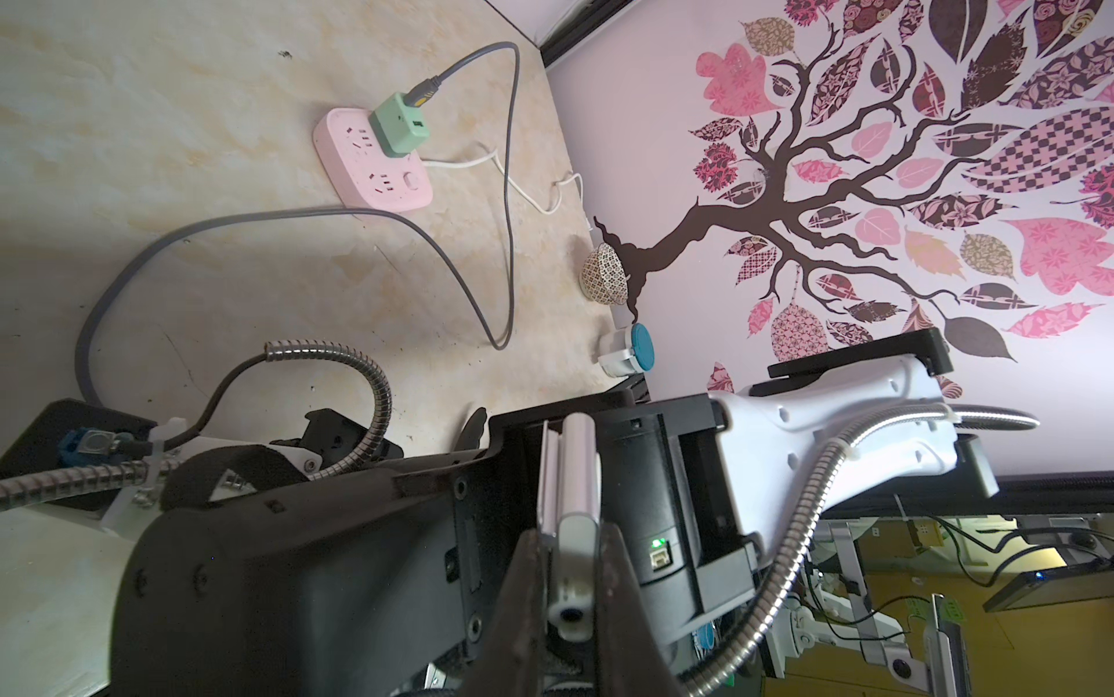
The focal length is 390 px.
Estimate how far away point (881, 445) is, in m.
0.184
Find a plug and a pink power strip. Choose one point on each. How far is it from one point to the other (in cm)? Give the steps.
Plug: pixel (400, 129), depth ~ 36.9 cm
Pink power strip: pixel (373, 180), depth ~ 36.9 cm
Gap in the image plane ~ 5.2 cm
Depth gap = 36.9 - 36.9 = 0.0 cm
Total distance = sqrt(gap in the image plane**2 + depth gap**2) = sqrt(5.2**2 + 0.0**2) = 5.2 cm
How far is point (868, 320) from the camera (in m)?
0.672
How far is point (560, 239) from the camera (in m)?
0.706
